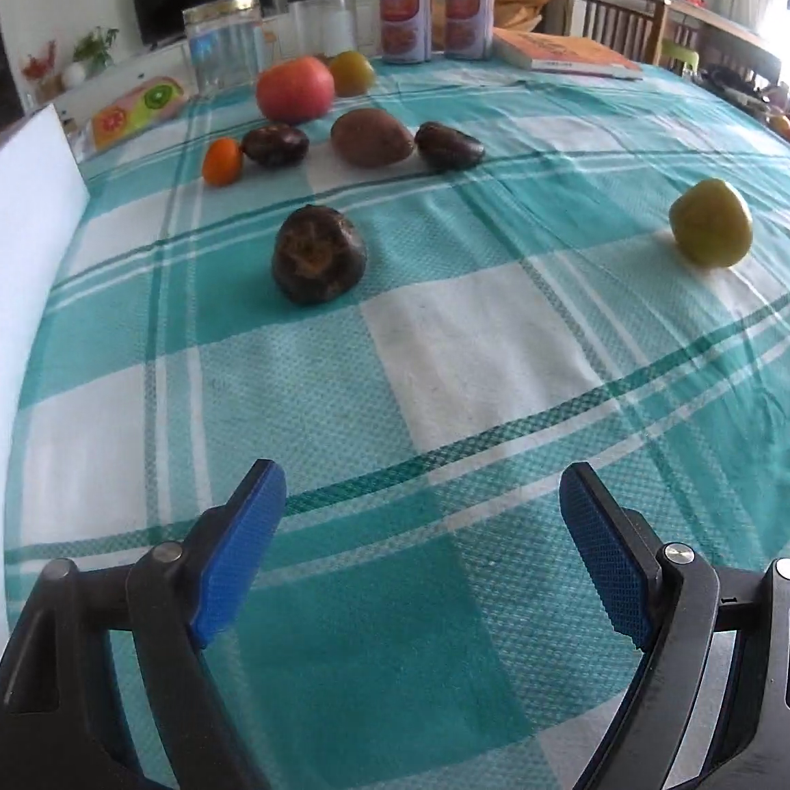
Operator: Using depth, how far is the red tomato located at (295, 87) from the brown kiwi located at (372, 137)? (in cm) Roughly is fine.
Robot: approx 12 cm
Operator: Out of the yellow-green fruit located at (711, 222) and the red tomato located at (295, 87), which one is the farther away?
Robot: The more distant is the red tomato.
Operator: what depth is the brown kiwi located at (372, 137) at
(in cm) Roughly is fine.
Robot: 23 cm or so.
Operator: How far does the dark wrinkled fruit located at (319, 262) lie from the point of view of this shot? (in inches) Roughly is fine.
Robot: It's roughly 7 in from the lens.
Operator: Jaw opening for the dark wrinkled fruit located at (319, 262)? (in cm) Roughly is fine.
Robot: The dark wrinkled fruit located at (319, 262): about 4 cm.
